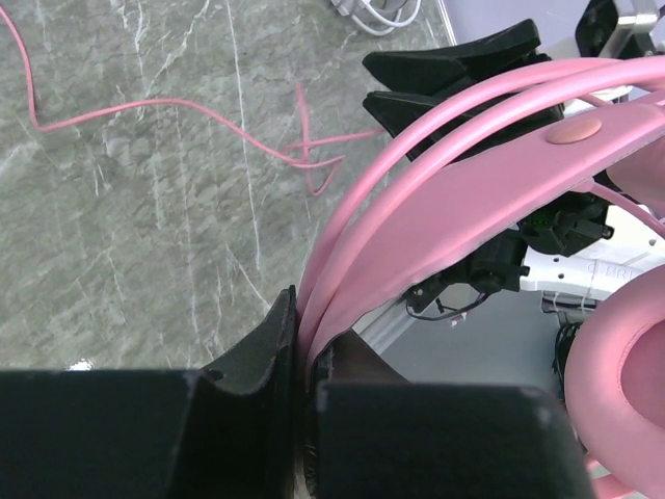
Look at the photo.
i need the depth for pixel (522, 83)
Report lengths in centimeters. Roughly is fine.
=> Roughly 10 centimeters.
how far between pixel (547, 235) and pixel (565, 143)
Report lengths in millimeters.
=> Roughly 330 millimeters.
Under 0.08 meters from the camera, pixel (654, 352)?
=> No.
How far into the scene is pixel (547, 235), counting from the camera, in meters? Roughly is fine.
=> Roughly 0.38 meters.
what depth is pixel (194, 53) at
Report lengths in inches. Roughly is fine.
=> Roughly 17 inches.
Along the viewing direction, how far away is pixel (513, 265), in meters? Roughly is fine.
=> Roughly 0.52 meters.
